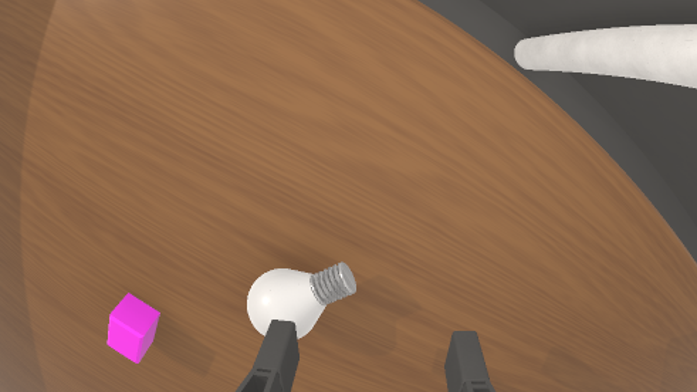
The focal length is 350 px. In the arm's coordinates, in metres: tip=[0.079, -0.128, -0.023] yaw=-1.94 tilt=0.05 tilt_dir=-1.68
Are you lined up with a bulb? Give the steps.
Bulb: at (297, 296)
Spot straight below the gripper: (372, 273)
Error right in the picture ~ -0.029 m
Error up in the picture ~ 0.004 m
Picture right, in the arm's axes = (cos(yaw), sin(yaw)) = (cos(-1.94), sin(-1.94)) = (-0.361, -0.933)
Picture up, in the arm's axes = (-sin(yaw), cos(yaw)) = (0.933, -0.361)
Move = error right * picture right + error up * picture up = -0.029 * (-0.361, -0.933) + 0.004 * (0.933, -0.361) = (0.014, 0.026) m
Target = tip + move = (0.079, -0.128) + (0.014, 0.026) = (0.093, -0.102) m
Distance to move = sqrt(0.014**2 + 0.026**2) = 0.030 m
Lined up (within 0.02 m)? 0.030 >= 0.02, so no
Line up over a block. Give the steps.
Block: at (132, 327)
Spot straight below the gripper: (372, 273)
Error right in the picture ~ -0.123 m
Error up in the picture ~ -0.029 m
Picture right, in the arm's axes = (cos(yaw), sin(yaw)) = (cos(-1.94), sin(-1.94)) = (-0.361, -0.933)
Picture up, in the arm's axes = (-sin(yaw), cos(yaw)) = (0.933, -0.361)
Move = error right * picture right + error up * picture up = -0.123 * (-0.361, -0.933) + (-0.029) * (0.933, -0.361) = (0.017, 0.125) m
Target = tip + move = (0.079, -0.128) + (0.017, 0.125) = (0.096, -0.003) m
Distance to move = sqrt(0.017**2 + 0.125**2) = 0.126 m
Already lined up (within 0.02 m)? 0.126 >= 0.02, so no
